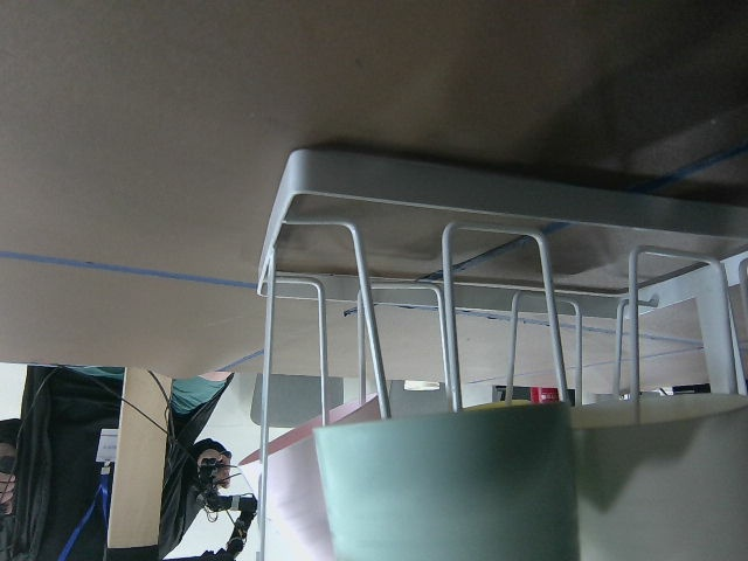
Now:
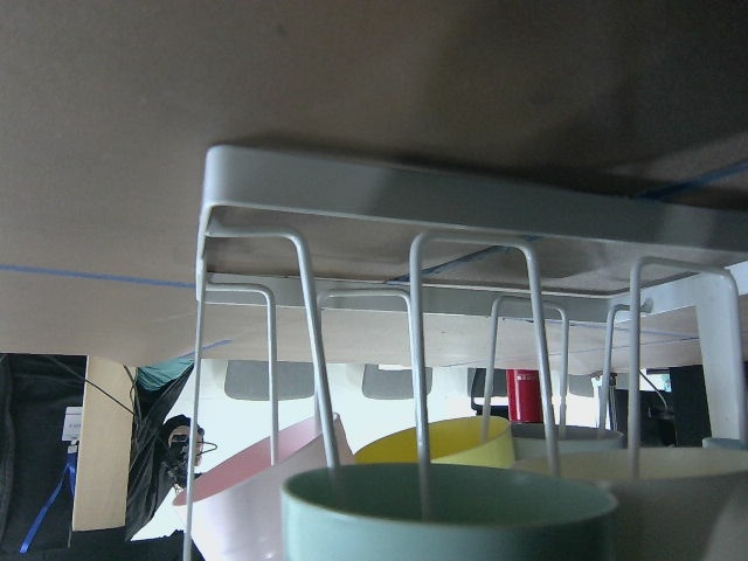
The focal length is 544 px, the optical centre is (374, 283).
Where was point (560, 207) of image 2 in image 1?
[564, 198]
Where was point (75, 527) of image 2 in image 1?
[110, 544]
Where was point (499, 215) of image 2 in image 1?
[514, 203]
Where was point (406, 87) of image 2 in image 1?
[442, 101]
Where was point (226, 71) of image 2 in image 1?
[315, 92]
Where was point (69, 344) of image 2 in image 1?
[122, 351]
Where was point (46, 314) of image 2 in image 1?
[113, 318]
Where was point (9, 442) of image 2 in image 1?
[47, 463]
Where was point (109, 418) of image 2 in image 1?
[144, 437]
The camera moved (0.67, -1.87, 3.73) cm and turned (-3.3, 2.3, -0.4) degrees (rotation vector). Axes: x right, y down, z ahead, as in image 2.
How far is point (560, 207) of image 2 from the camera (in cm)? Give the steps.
Match in image 1: (564, 198)
Lens distortion: small
With the camera's turn undone = (564, 198) rotated by (3.3, -2.3, 0.4) degrees = (542, 168)
Disparity in y = 168 - 207 = -39 px
Pixels from centre = 168 - 283 = -115 px
Depth = (focal length × move down - pixels from centre × move ahead) / disparity = (544 × (-1.87) - (-115) × 3.73) / (-39) = (-1017.28 - (-428.95)) / (-39) = -588.33 / (-39) = 15.1 cm
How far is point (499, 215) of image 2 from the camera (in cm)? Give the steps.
Match in image 1: (514, 203)
Lens distortion: small
With the camera's turn undone = (514, 203) rotated by (3.3, -2.3, 0.4) degrees = (493, 173)
Disparity in y = 173 - 215 = -42 px
Pixels from centre = 173 - 283 = -110 px
Depth = (focal length × move down - pixels from centre × move ahead) / disparity = (544 × (-1.87) - (-110) × 3.73) / (-42) = (-1017.28 - (-410.3)) / (-42) = -606.98 / (-42) = 14.5 cm
